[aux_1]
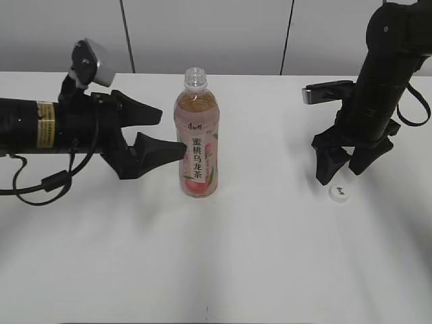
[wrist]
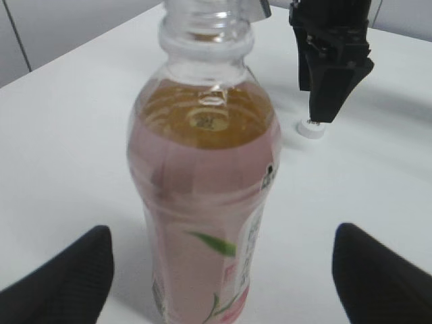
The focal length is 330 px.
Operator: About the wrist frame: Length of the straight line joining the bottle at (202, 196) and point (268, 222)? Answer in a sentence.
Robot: Measured in 3D, the distance from the bottle at (202, 196) to point (268, 222) is 18.9 centimeters.
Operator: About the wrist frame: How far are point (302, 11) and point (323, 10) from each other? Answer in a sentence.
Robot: The actual distance between point (302, 11) and point (323, 10) is close to 2.5 centimeters.
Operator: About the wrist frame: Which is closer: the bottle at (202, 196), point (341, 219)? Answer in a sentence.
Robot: When the bottle at (202, 196) and point (341, 219) are compared by distance to the camera, the closer is the bottle at (202, 196).
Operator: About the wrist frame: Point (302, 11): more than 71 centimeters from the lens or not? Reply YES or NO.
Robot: NO
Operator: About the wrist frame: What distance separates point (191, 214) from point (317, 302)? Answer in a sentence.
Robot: The real-world distance between point (191, 214) and point (317, 302) is approximately 17.0 centimeters.
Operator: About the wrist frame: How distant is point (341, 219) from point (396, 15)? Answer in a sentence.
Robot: Taking depth into account, point (396, 15) and point (341, 219) are 49.2 centimeters apart.
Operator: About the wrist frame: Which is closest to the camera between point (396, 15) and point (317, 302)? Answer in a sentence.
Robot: Weighing point (396, 15) against point (317, 302) for camera distance, the nearer is point (317, 302).
